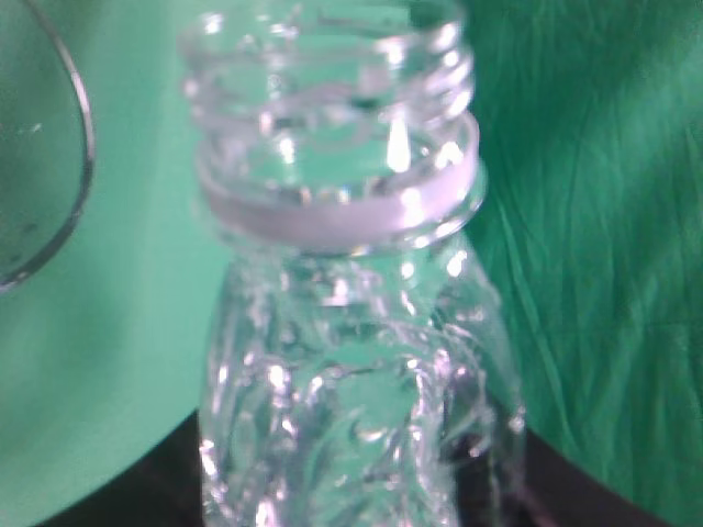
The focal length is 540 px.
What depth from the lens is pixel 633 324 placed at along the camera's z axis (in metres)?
0.392

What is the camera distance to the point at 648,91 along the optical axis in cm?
40.8

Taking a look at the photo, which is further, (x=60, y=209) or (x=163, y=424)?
(x=163, y=424)

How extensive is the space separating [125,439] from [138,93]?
14.3cm

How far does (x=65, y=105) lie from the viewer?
0.681ft

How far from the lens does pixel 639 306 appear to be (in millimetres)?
391

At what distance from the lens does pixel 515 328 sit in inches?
17.04

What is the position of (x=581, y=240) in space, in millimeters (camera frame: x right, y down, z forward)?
(175, -3, 417)

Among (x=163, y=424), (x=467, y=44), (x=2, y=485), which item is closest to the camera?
(x=2, y=485)

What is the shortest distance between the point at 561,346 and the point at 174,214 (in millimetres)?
309

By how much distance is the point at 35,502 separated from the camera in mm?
177

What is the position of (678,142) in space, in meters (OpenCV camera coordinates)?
(0.235, -0.074, 0.394)

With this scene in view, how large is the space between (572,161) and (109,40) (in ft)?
1.113

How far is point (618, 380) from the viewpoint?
391mm

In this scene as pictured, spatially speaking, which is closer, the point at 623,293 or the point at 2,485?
the point at 2,485

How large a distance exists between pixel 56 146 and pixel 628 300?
14.72 inches

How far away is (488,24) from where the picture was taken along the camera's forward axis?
49.1cm

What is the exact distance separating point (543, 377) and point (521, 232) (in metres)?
0.115

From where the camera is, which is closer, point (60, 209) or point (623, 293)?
point (60, 209)

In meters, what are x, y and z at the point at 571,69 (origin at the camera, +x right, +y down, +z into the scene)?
(0.177, -0.142, 0.441)

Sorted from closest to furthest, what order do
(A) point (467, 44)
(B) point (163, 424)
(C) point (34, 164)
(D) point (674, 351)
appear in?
(C) point (34, 164)
(B) point (163, 424)
(D) point (674, 351)
(A) point (467, 44)

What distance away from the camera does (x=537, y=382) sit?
419 mm

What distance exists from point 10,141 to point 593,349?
383mm
